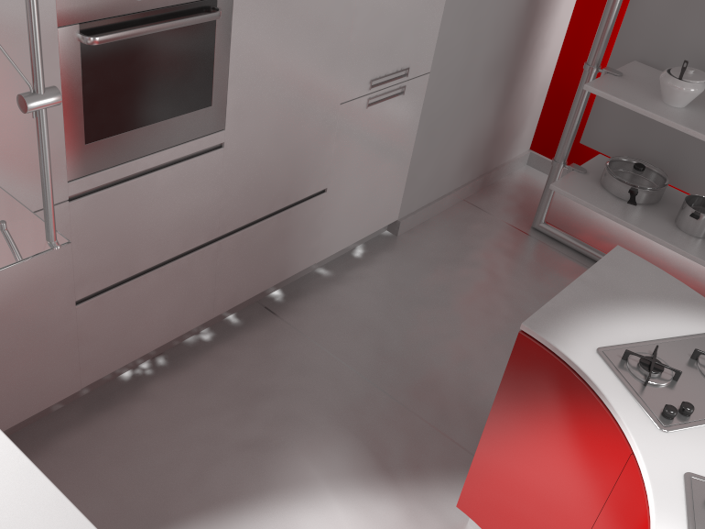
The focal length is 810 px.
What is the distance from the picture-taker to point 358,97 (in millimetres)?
3245

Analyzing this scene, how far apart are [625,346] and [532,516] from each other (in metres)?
0.58

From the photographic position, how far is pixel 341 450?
113 inches

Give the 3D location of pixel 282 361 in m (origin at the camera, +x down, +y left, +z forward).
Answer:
(0.38, 0.28, 3.20)

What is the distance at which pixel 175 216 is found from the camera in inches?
108

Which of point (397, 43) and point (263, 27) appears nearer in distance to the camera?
point (263, 27)

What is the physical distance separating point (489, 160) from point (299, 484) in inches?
94.9

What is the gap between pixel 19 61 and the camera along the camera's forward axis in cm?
203

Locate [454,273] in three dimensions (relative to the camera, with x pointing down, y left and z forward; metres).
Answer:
(0.04, -0.49, 3.87)

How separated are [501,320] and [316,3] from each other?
163cm

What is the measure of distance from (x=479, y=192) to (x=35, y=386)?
2716 millimetres

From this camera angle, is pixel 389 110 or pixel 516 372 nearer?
pixel 516 372

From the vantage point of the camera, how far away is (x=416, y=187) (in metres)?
3.99

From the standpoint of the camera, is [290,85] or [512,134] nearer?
[290,85]

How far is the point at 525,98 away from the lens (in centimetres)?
448

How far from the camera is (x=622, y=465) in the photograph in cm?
193

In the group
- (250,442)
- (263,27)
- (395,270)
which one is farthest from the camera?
(395,270)

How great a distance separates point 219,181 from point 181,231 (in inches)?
8.6

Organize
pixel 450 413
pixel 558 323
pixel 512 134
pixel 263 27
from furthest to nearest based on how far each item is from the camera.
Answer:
pixel 512 134 > pixel 450 413 > pixel 263 27 > pixel 558 323

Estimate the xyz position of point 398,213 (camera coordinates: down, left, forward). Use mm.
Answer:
(-251, -227, 3984)

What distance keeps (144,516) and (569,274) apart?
7.85 ft

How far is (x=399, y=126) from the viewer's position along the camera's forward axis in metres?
3.59

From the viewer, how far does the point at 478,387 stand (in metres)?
3.25
